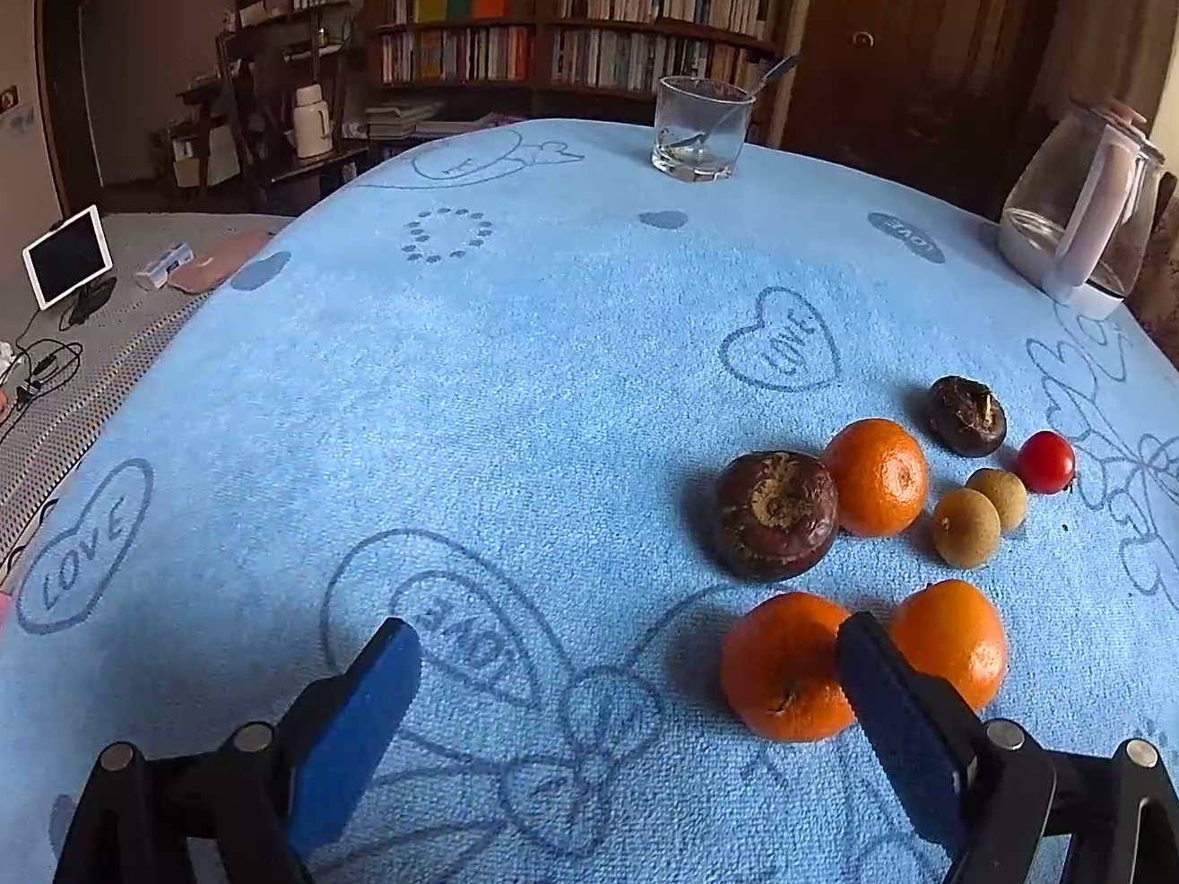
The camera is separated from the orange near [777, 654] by 11.9 centimeters.
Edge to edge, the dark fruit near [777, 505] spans 3.6 centimeters.
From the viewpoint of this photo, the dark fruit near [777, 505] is 15.8 centimeters away.
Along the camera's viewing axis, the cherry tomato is 19.4 centimeters out.
